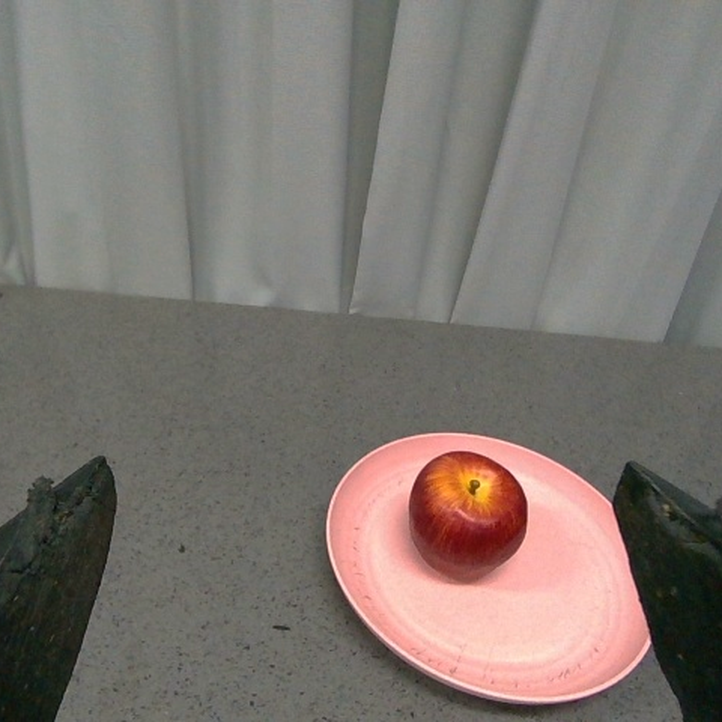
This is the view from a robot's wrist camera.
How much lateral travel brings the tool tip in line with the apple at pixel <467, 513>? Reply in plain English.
The side offset from the fingertips to the apple at pixel <467, 513> works out to 9.5 cm to the right.

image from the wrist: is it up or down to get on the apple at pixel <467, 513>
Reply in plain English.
Seen from the hand camera, aiming at the apple at pixel <467, 513> calls for a shift down.

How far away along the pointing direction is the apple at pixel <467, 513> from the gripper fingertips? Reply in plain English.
Along the tool axis, the apple at pixel <467, 513> sits beyond the tool tip by 20.9 cm.

